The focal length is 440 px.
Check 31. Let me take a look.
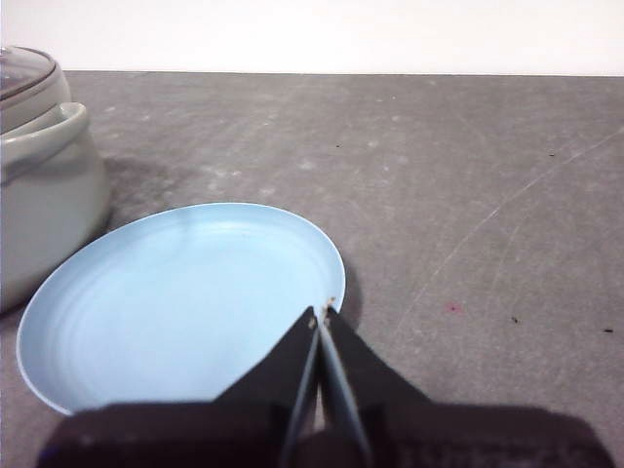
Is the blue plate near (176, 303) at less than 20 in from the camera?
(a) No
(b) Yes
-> b
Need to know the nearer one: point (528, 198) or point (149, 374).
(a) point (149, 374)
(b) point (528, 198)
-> a
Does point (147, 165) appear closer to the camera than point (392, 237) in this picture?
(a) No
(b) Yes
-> a
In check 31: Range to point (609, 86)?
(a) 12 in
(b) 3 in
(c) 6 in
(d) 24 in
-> d
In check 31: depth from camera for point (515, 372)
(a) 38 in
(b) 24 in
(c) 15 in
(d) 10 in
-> d
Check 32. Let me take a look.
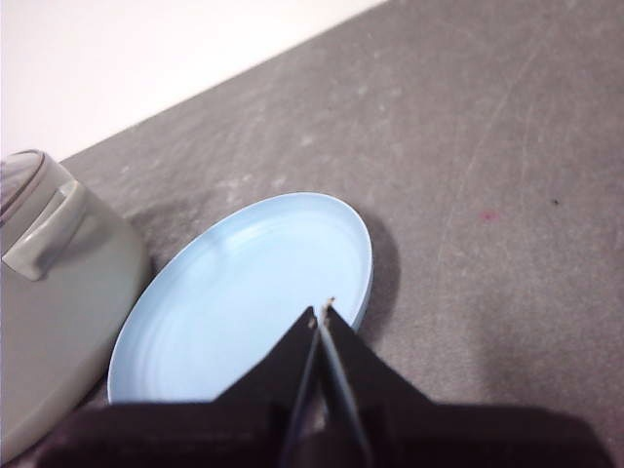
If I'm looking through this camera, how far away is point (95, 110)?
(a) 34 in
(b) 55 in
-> a
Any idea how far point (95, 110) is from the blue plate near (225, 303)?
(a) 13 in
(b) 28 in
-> b
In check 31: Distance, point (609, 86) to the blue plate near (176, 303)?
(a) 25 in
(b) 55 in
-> a
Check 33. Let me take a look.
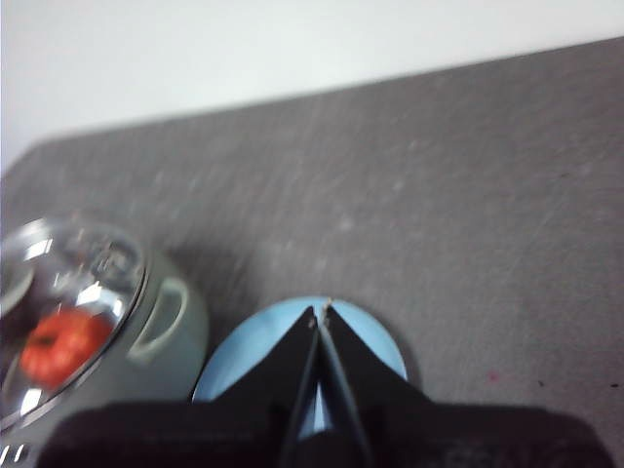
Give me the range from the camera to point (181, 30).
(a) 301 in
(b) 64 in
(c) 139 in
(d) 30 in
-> d
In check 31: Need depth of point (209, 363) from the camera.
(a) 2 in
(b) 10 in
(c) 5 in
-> b
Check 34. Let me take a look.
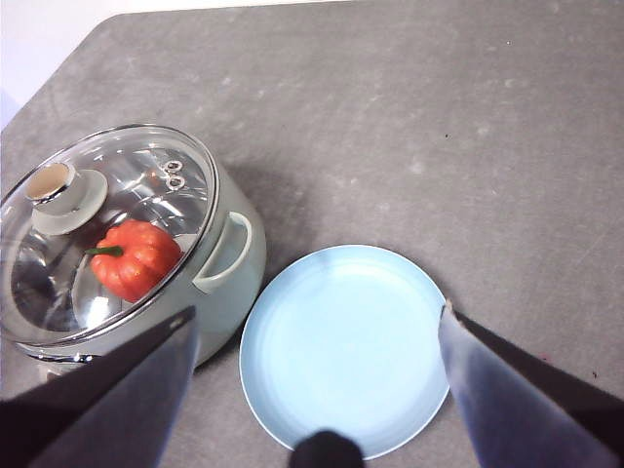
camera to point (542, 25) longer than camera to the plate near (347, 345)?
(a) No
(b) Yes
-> b
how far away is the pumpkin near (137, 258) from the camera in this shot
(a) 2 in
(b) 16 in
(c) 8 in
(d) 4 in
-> b
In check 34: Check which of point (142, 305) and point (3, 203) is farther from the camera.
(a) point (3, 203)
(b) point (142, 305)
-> a
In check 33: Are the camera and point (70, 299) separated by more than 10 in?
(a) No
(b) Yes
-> b
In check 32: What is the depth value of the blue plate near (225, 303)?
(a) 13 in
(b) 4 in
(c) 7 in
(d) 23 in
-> a
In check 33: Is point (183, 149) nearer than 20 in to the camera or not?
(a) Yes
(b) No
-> b
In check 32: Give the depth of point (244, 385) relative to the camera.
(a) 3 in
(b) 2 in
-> a
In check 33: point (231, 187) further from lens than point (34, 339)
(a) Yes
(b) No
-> a
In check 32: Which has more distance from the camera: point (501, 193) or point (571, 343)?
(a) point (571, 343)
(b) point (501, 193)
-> b
